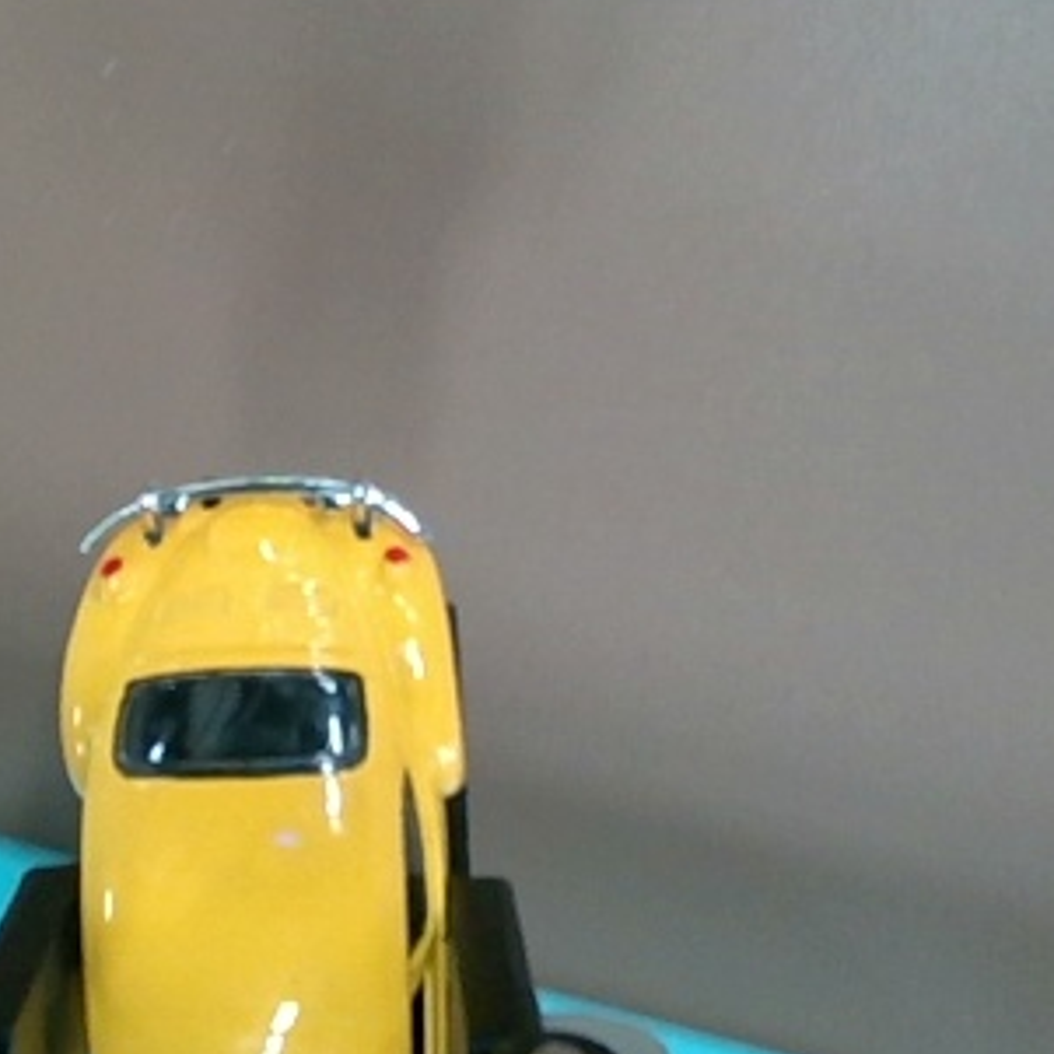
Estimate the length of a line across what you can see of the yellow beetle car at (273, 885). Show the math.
Actual size ≈ 3.8 cm
Opposite edges: (82, 885), (446, 885)
Size in the image = 446 - 82 = 364 px
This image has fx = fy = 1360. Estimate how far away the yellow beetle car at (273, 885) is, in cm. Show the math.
Distance = focal length * actual size / size in the image = 1360 * 3.8 / 364 = 14.2 cm
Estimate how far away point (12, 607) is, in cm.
34.7
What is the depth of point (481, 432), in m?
0.328
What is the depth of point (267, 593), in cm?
14.5
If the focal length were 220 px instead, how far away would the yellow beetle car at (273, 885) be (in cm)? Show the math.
Distance = focal length * actual size / size in the image = 220 * 3.8 / 364 = 2.3 cm
